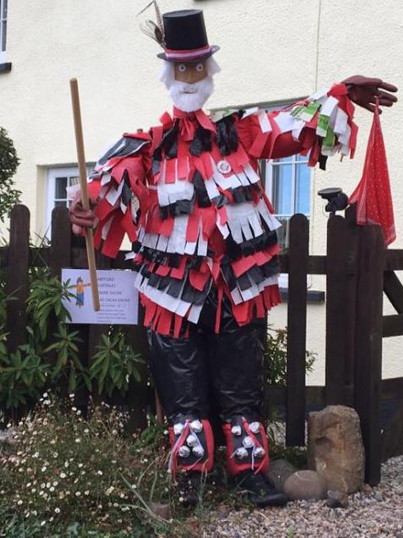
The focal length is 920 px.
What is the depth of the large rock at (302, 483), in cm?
427.0
